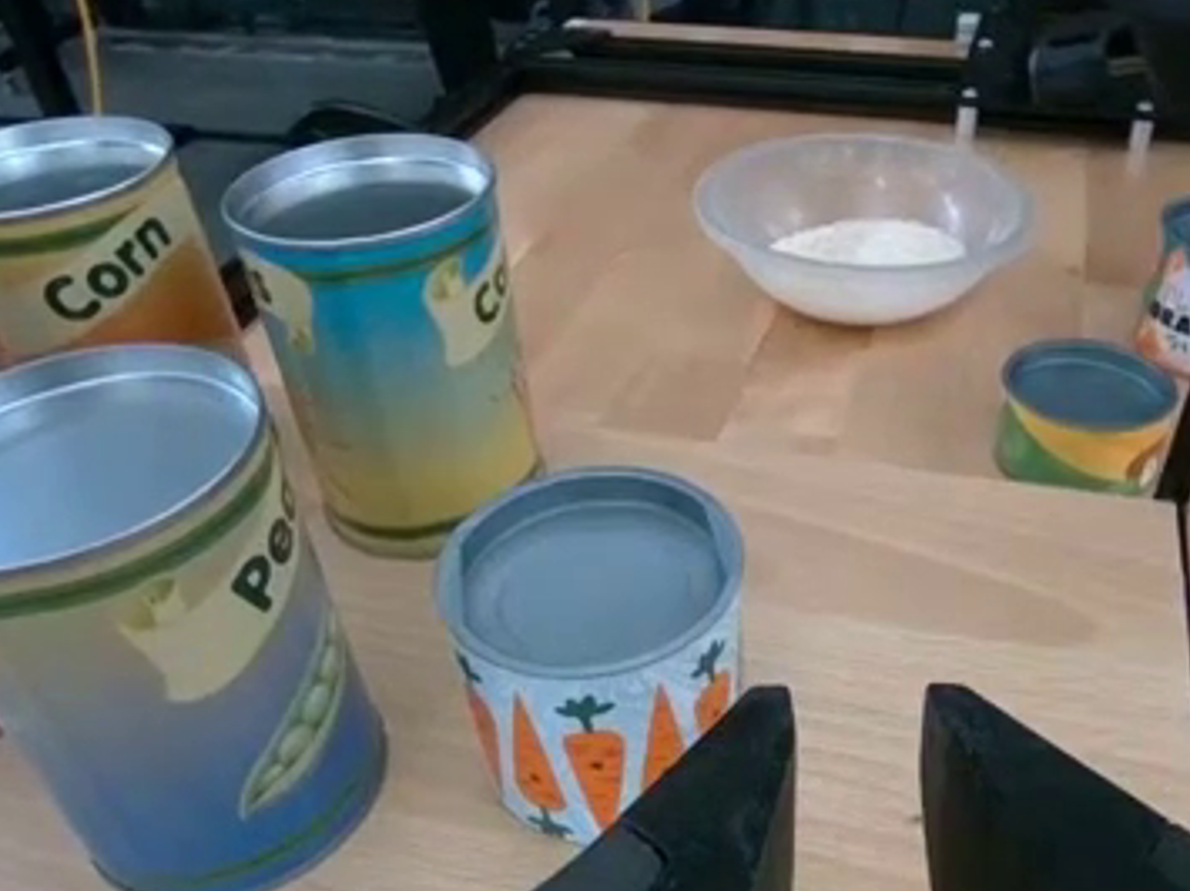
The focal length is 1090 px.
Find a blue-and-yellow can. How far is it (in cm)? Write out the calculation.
Pixel: (363, 219)
Opposite edges: (284, 379), (509, 301)
Size in pixels = √((509 − 284)² + (379 − 301)²) = 238 px
True size ≈ 6.1 cm
Distance = focal length × true size / size in pixels = 1090 × 6.1 / 238 = 27.9 cm
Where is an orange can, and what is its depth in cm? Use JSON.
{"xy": [51, 212], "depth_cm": 26.6}
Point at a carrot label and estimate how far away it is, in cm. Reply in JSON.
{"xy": [601, 728], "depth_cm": 20.9}
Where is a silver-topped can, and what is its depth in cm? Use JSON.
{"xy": [75, 524], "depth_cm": 18.1}
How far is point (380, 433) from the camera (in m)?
0.28
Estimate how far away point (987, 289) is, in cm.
52.7
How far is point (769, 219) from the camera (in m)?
0.53
